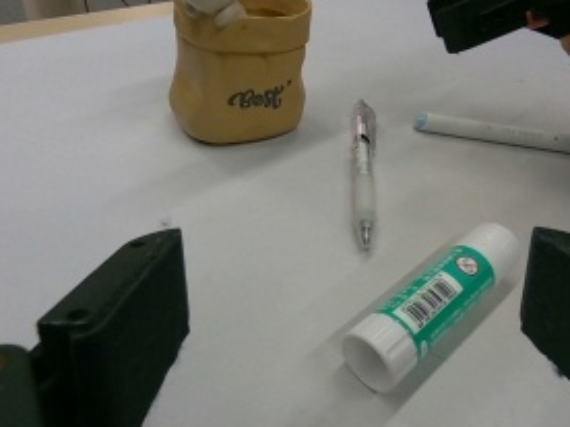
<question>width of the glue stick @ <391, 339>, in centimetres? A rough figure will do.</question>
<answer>2</answer>
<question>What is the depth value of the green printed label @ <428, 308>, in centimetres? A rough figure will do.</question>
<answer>17</answer>
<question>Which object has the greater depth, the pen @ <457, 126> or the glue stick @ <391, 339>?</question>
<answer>pen</answer>
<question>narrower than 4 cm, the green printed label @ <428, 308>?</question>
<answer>yes</answer>
